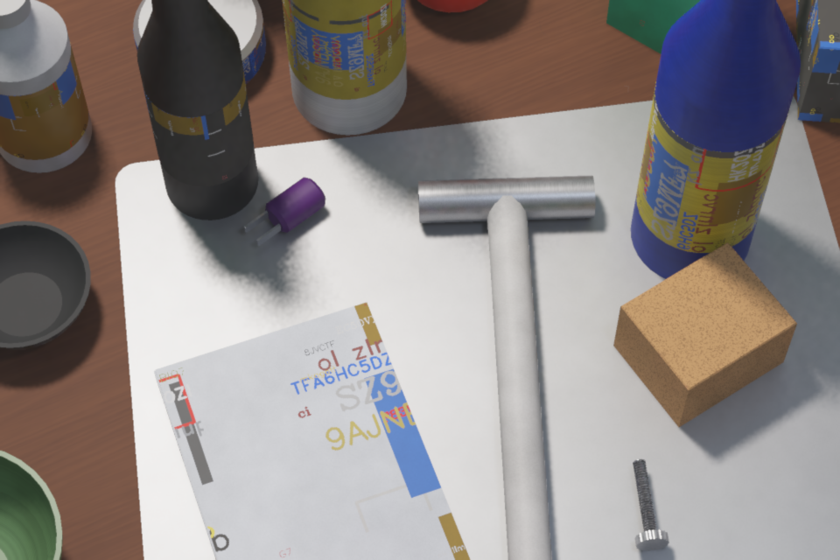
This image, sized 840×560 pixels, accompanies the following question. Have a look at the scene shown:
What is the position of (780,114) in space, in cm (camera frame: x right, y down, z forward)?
(19.8, -9.1, 105.4)

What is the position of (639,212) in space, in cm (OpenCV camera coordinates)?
(13.4, -4.1, 117.6)

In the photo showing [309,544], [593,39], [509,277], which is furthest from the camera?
[593,39]

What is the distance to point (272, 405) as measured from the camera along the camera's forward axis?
114.3 cm

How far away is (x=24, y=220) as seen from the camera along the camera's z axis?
1186mm

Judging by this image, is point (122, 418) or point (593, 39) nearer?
point (122, 418)

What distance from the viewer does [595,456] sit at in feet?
3.737

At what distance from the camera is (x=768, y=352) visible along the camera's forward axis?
1136 mm

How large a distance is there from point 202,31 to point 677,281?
31.4 centimetres

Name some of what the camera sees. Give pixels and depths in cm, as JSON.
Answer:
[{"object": "box", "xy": [703, 333], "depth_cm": 112.1}, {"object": "plug", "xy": [290, 208], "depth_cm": 120.2}]

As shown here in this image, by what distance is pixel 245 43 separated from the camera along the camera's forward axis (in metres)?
1.247

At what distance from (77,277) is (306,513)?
21.2cm

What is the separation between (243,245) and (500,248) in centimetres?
16.4

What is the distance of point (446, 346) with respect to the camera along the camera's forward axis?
1.176 metres

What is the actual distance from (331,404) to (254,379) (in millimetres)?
50

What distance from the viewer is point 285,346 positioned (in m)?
1.163

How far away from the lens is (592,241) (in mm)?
1212
